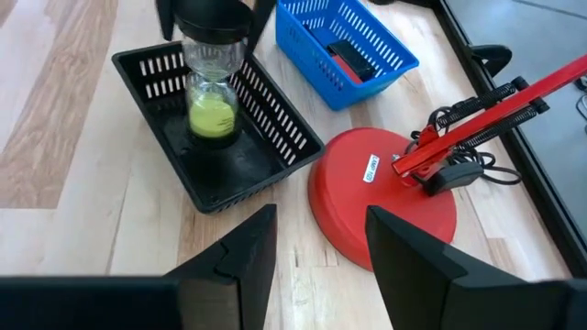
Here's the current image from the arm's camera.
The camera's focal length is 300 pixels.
Query: Would translating the gripper in the image's +x direction increase its horizontal distance from the black tray near (274, 124)? (yes/no)
Result: yes
Query: Tell me whether the blue tray near (316, 66) needs to go down or up in the image to reach the black tray near (274, 124).
Result: down
Query: Would the fingertips move past the black tray near (274, 124) with the gripper advancing 7.8 cm? (yes/no)
Result: no
Query: Say the robot moves its gripper 60 cm forward in the direction it's pointing. Would the fingertips end up past where they'd be level with the blue tray near (316, 66)? (yes/no)
Result: yes
